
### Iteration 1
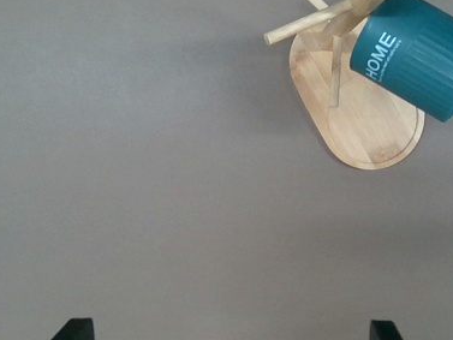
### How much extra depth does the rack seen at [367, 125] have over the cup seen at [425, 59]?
24.7cm

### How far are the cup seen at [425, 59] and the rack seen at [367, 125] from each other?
25.1cm


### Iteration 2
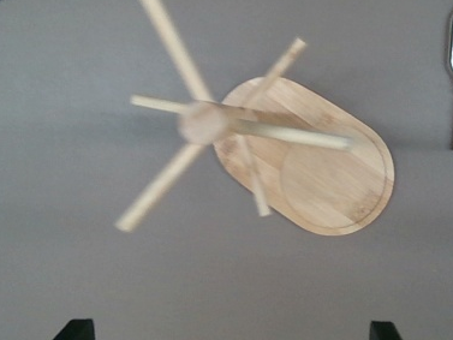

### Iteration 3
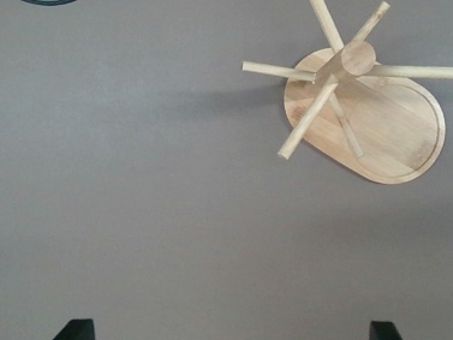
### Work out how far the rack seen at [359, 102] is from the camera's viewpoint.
58.9cm

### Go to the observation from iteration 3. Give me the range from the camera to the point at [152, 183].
63.3cm

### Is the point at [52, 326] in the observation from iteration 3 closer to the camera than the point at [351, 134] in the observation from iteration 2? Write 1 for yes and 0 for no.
0

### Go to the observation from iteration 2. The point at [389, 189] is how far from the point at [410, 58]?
14.9cm

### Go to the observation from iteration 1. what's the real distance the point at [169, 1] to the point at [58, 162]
26.4cm

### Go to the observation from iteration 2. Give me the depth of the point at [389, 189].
51.7cm

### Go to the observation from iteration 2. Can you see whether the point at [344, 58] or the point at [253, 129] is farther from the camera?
the point at [344, 58]

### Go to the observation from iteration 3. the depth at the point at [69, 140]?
63.6cm

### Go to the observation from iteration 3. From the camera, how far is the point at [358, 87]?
58.7cm

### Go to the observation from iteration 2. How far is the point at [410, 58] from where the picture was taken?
50.7cm

